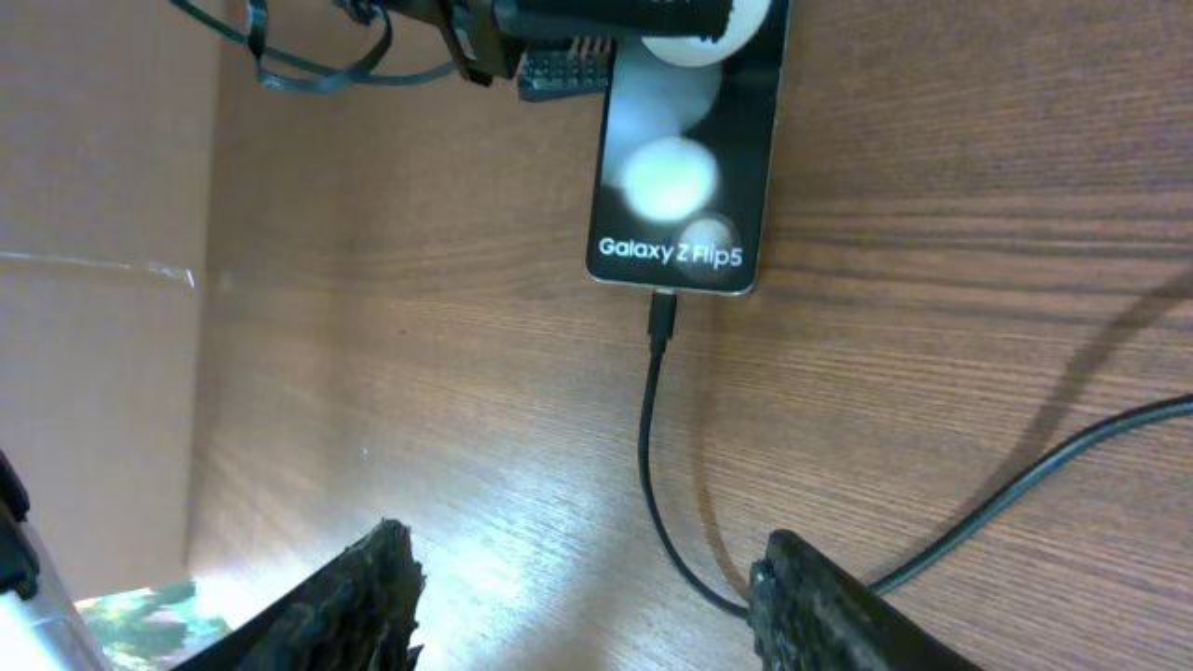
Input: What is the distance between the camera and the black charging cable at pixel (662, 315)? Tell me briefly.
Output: The depth of the black charging cable at pixel (662, 315) is 0.260 m.
